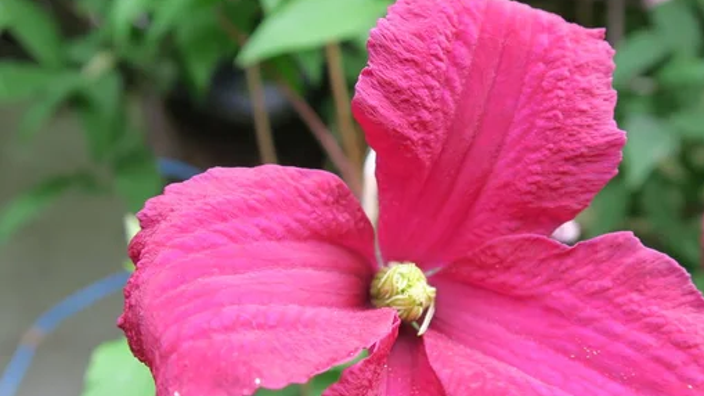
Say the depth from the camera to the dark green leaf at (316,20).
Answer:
18.5 cm
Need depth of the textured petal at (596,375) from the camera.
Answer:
13.7 cm
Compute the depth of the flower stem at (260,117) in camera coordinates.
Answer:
23.6 cm
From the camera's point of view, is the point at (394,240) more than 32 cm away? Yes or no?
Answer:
No
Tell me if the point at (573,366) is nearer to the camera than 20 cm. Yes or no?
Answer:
Yes
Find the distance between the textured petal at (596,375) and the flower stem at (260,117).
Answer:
11.9 cm
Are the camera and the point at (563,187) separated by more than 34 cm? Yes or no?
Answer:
No
